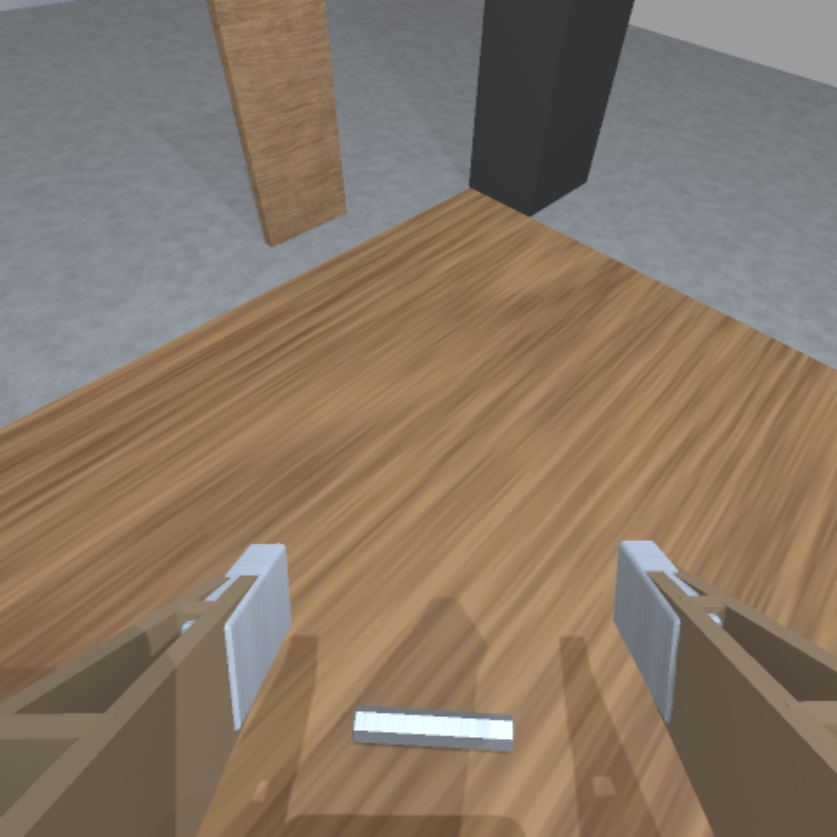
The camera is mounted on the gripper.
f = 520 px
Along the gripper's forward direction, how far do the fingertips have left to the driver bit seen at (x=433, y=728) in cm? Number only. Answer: 1.3
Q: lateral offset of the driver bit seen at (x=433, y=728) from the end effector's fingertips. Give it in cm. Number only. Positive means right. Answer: -0.5
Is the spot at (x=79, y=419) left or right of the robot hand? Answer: left
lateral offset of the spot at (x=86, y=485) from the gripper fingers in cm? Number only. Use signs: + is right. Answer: -12.6
